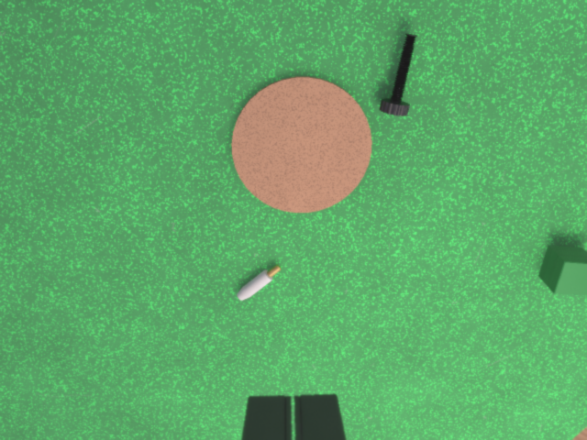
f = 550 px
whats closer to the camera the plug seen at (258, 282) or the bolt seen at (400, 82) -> the bolt
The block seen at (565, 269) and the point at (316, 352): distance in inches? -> 7.9 inches
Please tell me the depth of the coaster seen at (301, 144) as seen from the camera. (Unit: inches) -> 14.8 inches
